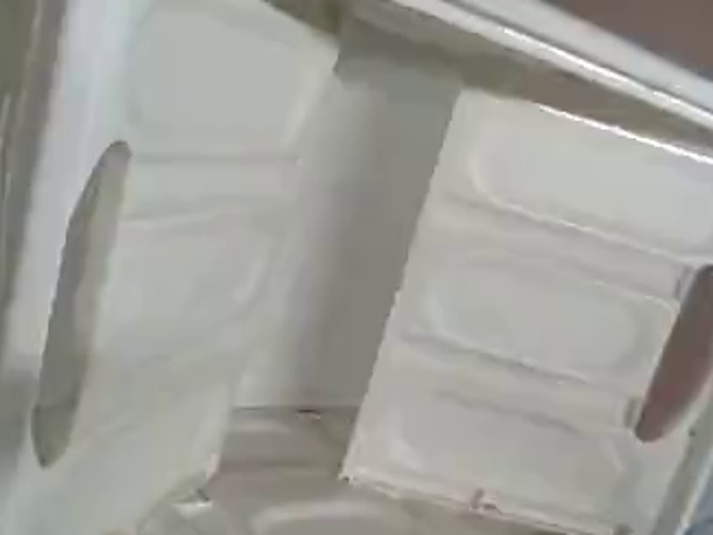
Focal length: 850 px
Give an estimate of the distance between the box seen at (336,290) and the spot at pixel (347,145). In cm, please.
Estimated: 9.3 cm.
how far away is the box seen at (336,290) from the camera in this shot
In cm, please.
That's 54.4 cm.
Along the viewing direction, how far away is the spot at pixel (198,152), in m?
0.314 m, roughly.
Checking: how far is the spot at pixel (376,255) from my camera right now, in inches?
Depth: 21.8 in.
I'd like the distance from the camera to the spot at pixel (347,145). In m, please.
It's roughly 0.514 m from the lens.
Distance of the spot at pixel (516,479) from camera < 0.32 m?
No.
